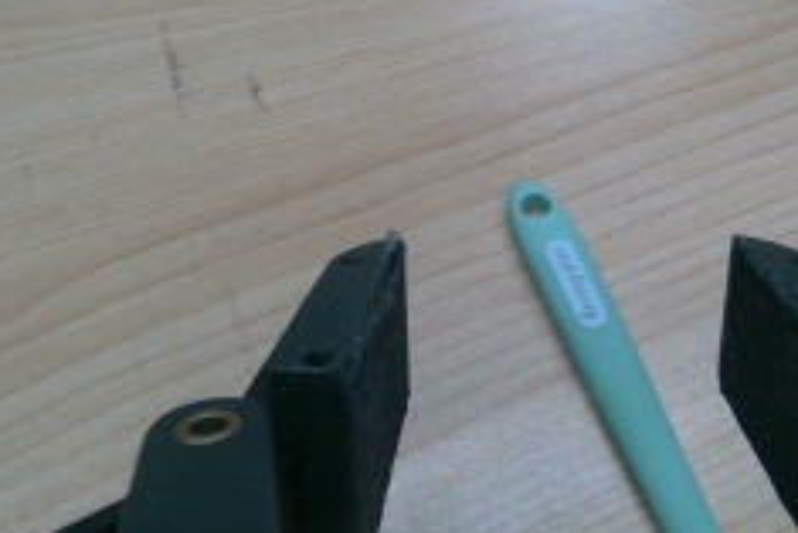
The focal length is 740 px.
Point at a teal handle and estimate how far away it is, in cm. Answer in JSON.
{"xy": [555, 252], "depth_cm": 17.5}
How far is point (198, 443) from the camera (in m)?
0.07
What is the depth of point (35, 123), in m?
0.20
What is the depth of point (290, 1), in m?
0.23
